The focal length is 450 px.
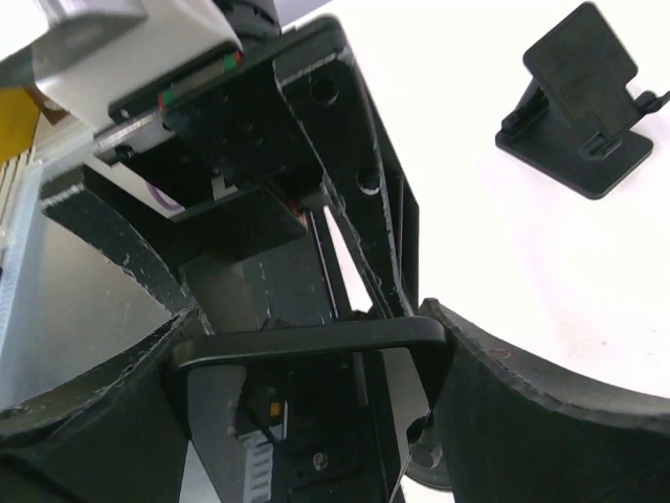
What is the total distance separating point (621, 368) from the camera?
0.318 meters

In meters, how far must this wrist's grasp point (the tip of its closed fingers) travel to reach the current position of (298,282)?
0.308

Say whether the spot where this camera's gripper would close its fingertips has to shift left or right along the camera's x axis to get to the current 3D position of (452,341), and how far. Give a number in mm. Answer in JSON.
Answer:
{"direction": "right", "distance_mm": 38}

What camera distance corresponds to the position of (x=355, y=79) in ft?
0.422

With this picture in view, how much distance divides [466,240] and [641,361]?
0.158 metres

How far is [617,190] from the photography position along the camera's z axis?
15.14 inches

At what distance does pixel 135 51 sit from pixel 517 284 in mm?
331

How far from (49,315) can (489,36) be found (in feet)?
2.133

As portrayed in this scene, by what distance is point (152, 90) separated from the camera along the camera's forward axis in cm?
14.2

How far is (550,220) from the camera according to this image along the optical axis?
392mm

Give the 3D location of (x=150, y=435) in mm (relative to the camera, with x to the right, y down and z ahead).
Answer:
(-37, 36, 87)

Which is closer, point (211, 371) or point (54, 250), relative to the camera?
point (211, 371)

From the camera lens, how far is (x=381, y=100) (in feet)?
1.788

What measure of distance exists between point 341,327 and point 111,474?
5.6 cm

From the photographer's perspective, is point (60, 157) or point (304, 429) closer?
point (304, 429)

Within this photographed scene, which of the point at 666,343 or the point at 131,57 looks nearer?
the point at 131,57

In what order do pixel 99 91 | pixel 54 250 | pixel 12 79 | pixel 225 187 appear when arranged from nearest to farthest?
1. pixel 12 79
2. pixel 99 91
3. pixel 225 187
4. pixel 54 250

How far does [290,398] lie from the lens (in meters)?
0.116

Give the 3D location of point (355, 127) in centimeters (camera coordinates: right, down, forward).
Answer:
(0.6, -3.8, 13.8)

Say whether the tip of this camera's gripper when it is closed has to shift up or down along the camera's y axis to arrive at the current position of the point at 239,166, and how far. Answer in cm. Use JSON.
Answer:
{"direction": "up", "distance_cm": 5.1}

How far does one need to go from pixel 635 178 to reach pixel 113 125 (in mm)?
401

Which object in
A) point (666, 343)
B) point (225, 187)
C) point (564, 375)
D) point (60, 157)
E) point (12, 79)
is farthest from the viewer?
point (60, 157)

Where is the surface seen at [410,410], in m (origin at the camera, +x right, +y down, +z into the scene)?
(0.021, 0.043, 0.123)

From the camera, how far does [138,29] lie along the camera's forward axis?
12.5 centimetres

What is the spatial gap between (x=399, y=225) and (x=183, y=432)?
0.103 meters

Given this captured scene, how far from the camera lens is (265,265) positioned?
48.1cm

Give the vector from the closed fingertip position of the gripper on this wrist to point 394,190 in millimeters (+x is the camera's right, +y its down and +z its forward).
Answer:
(31, -43, 31)
